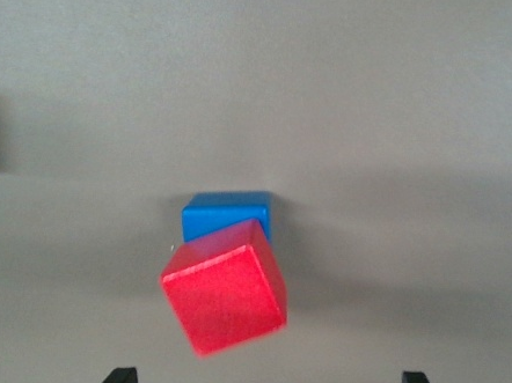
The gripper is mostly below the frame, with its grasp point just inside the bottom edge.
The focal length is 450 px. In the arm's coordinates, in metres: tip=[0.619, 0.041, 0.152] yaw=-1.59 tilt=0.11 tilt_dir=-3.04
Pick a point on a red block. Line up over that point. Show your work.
Red block: pixel (224, 302)
Where the gripper would land: (279, 310)
Gap right in the picture ≈ -0.027 m
Gap up in the picture ≈ 0.005 m
Picture right, in the arm's axes = (cos(yaw), sin(yaw)) = (cos(-1.59), sin(-1.59)) = (-0.019, -1.000)
Picture up, in the arm's axes = (-sin(yaw), cos(yaw)) = (1.000, -0.019)
Move = gap right × picture right + gap up × picture up = -0.027 × (-0.019, -1.000) + 0.005 × (1.000, -0.019) = (0.006, 0.027) m
Goal = tip + move = (0.619, 0.041) + (0.006, 0.027) = (0.625, 0.068) m
Length of the move = √(0.006² + 0.027²) = 0.028 m
Lined up before moving (within 0.02 m)? 0.028 ≥ 0.02, so no
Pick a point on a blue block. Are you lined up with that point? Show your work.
Blue block: pixel (229, 214)
Where the gripper would land: (279, 310)
Gap right in the picture ≈ -0.029 m
Gap up in the picture ≈ 0.040 m
Picture right, in the arm's axes = (cos(yaw), sin(yaw)) = (cos(-1.59), sin(-1.59)) = (-0.019, -1.000)
Picture up, in the arm's axes = (-sin(yaw), cos(yaw)) = (1.000, -0.019)
Move = gap right × picture right + gap up × picture up = -0.029 × (-0.019, -1.000) + 0.040 × (1.000, -0.019) = (0.041, 0.028) m
Goal = tip + move = (0.619, 0.041) + (0.041, 0.028) = (0.660, 0.069) m
Length of the move = √(0.041² + 0.028²) = 0.050 m
Lined up (within 0.02 m)? 0.050 ≥ 0.02, so no
